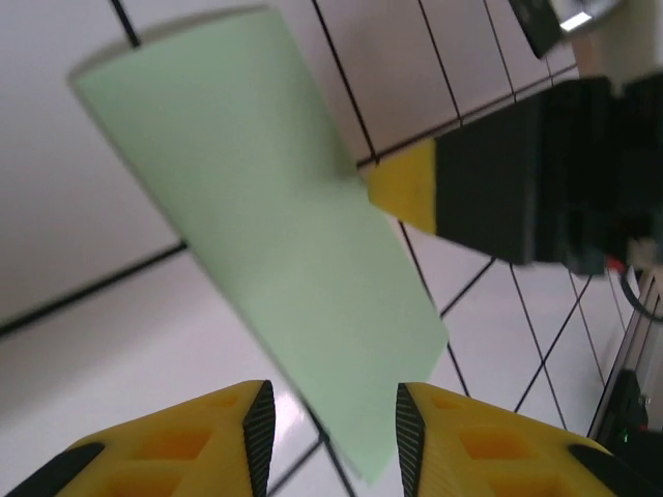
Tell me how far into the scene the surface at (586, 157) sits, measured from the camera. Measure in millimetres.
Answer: 136mm
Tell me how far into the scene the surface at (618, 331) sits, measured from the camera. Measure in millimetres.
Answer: 452mm
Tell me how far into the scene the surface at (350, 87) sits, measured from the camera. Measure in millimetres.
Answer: 215mm
